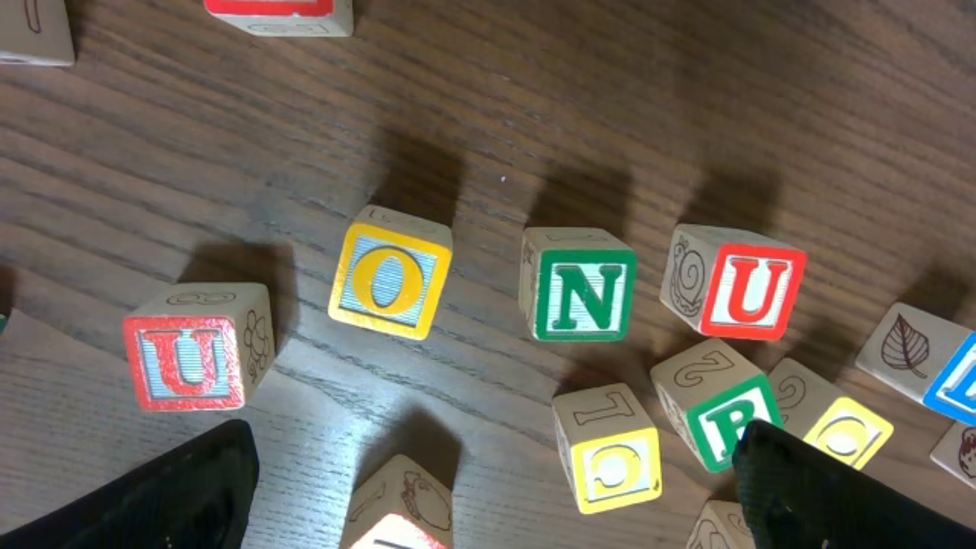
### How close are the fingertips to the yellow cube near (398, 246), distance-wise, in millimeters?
64 mm

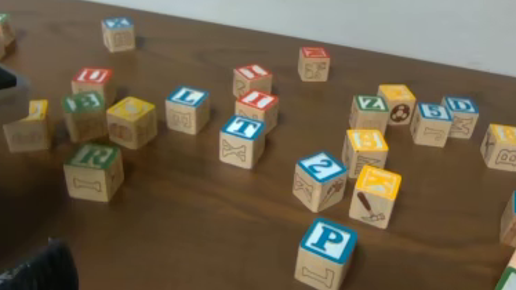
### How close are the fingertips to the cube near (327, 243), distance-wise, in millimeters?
187 mm

